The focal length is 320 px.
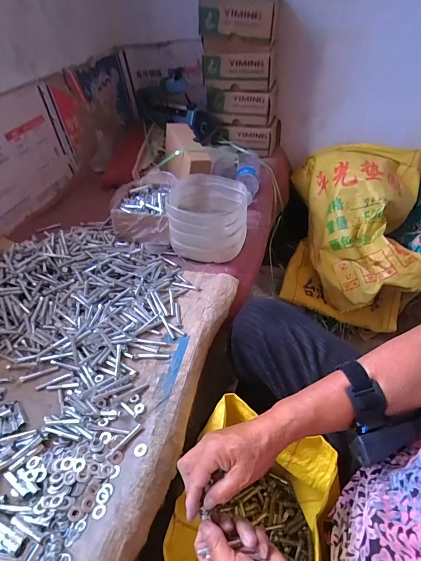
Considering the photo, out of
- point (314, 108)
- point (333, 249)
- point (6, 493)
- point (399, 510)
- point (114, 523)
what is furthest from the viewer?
point (314, 108)

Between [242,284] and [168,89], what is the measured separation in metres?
0.606

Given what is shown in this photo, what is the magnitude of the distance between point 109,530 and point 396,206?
0.964m

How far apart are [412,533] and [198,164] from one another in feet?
2.380

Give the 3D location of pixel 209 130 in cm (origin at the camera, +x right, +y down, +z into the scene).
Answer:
(0.2, -41.4, 97.0)

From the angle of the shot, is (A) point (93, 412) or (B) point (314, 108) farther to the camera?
(B) point (314, 108)

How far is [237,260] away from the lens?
683 millimetres

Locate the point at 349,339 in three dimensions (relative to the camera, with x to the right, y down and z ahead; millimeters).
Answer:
(458, 198, 1019)

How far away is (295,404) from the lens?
0.353 meters

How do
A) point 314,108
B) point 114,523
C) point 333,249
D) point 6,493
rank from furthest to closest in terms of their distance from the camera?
1. point 314,108
2. point 333,249
3. point 6,493
4. point 114,523

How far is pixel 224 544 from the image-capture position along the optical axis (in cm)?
30.3

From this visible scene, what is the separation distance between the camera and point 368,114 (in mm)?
1048

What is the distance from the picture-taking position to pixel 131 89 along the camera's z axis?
115.6 cm

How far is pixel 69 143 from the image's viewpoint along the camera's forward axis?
0.921 meters

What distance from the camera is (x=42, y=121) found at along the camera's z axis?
2.722ft

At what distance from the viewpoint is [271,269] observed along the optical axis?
1.153 meters

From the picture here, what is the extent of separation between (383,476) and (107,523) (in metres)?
0.313

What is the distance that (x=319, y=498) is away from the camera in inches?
18.88

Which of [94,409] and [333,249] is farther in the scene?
[333,249]

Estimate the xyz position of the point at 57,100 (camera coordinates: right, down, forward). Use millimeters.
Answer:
(-377, -435, 879)

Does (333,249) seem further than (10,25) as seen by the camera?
Yes

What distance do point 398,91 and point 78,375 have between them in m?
1.115

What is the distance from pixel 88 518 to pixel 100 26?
1.225 m
